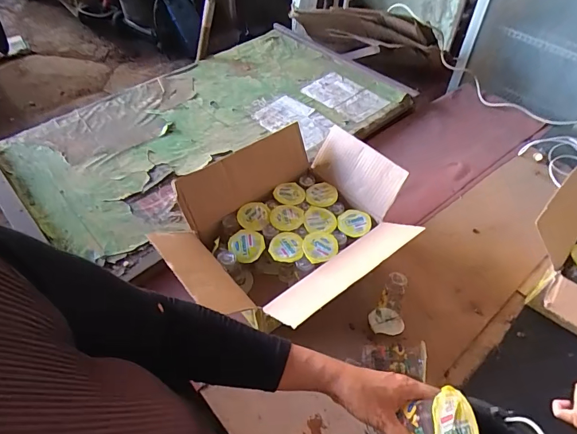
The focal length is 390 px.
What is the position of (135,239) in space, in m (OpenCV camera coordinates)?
(-0.356, 0.053, 0.896)

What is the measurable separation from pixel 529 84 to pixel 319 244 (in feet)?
4.06

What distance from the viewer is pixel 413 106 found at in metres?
1.28

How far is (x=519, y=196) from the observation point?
1.05m

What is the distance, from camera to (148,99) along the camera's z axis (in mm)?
1242

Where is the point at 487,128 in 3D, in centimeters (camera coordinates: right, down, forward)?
(64.7, -28.6, 125.6)

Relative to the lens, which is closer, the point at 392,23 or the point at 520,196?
the point at 520,196

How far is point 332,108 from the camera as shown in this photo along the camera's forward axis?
123.8 cm

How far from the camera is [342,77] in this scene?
4.442 ft

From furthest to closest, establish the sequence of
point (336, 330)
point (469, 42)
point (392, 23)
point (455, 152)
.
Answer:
1. point (469, 42)
2. point (392, 23)
3. point (455, 152)
4. point (336, 330)

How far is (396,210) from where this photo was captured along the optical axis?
97.6 cm

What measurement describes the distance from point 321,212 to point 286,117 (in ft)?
1.50

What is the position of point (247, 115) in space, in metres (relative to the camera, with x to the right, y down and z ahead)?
(-0.127, -0.316, 1.196)

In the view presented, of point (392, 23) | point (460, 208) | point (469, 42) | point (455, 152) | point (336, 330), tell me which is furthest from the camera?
point (469, 42)

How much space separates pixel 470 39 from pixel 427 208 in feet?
2.75

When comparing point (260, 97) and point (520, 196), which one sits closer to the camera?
point (520, 196)

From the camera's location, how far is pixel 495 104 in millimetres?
1325

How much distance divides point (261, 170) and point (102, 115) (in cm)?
64.6

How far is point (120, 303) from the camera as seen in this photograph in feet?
1.40

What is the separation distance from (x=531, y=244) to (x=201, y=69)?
112.7cm

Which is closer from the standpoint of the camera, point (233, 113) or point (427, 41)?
point (233, 113)

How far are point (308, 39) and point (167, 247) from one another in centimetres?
111.8

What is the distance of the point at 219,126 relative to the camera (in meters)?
1.17
